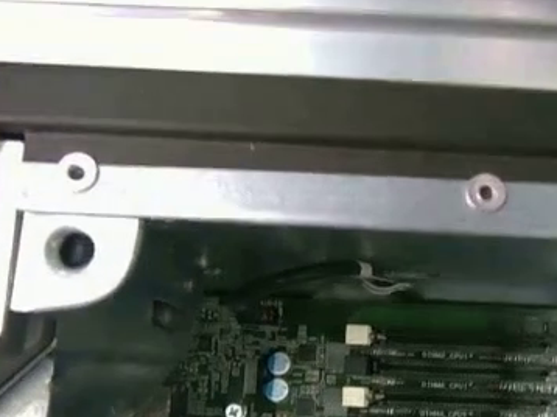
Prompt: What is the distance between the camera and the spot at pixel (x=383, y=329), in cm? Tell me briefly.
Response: About 21.7 centimetres.

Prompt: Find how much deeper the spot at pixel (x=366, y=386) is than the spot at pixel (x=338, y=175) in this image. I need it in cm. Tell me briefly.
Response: Approximately 13.1 centimetres.

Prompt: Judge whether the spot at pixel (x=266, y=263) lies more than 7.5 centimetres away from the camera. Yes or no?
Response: yes

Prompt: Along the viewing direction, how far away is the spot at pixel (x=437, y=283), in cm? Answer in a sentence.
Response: It's 20.1 centimetres away.

